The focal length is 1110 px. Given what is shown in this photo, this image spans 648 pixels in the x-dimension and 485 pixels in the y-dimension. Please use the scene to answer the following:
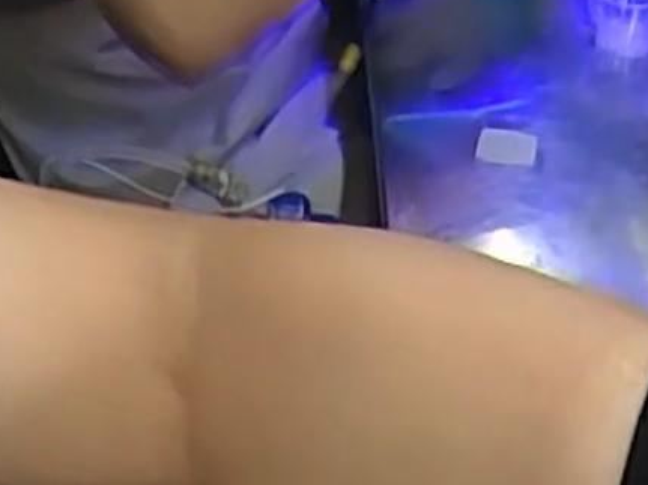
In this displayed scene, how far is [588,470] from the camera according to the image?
0.25 meters

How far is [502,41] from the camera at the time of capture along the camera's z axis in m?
0.97

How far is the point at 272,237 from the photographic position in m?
0.30

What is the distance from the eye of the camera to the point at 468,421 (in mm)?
254

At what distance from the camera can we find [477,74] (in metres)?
1.01

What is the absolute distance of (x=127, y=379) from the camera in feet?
0.91

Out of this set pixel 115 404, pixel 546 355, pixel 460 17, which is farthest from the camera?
pixel 460 17

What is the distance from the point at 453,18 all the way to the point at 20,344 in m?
0.76

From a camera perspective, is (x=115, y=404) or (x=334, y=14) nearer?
(x=115, y=404)

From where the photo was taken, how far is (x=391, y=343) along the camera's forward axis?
26.2 cm

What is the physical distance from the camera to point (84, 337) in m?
0.27

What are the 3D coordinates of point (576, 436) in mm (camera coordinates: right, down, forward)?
(57, 44, 247)

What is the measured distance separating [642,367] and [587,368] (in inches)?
0.50

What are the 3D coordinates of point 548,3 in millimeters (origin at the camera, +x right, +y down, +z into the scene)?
(188, -200, 927)

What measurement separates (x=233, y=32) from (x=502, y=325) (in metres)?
0.41

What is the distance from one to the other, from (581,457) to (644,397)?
20 mm

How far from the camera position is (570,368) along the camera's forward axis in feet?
0.82

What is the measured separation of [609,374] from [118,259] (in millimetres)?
128

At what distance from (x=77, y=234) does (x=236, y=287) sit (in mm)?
44

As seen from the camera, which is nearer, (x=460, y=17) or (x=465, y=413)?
(x=465, y=413)

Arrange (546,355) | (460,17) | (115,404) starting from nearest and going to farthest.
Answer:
(546,355)
(115,404)
(460,17)

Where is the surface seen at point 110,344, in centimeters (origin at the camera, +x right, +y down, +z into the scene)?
(-5.2, 2.5, 27.4)

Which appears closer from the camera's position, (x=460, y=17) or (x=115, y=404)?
(x=115, y=404)
